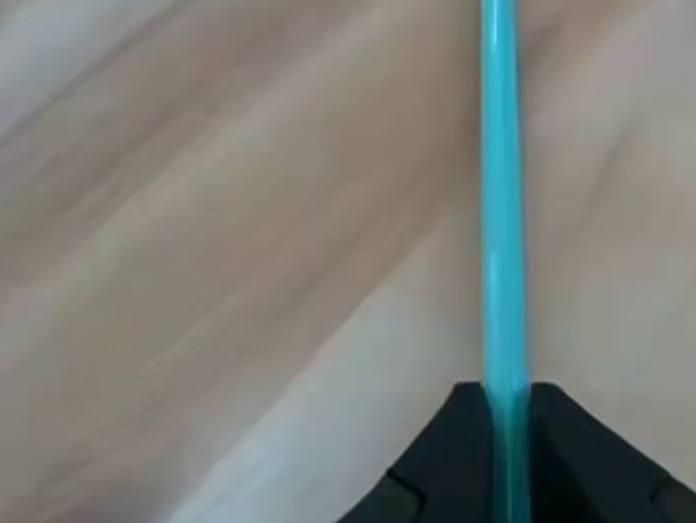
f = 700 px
The point at (159, 343) — depth in millimetres? 115
Which one's further back, the point at (575, 146) or the point at (640, 402)? point at (575, 146)
Distance between the point at (640, 402) and the point at (159, 343) please
(Unit: millimetres) 75
Which has the lower depth value, the point at (582, 413) or the teal pen at (501, 163)? point at (582, 413)
Find out if the point at (135, 174) is farther than 300 millimeters from the camera no
What's farther from the viewpoint: the point at (246, 443) or the point at (194, 42)? point at (194, 42)
How distant is the point at (135, 174) from the teal pen at (501, 163) in millimetres? 63
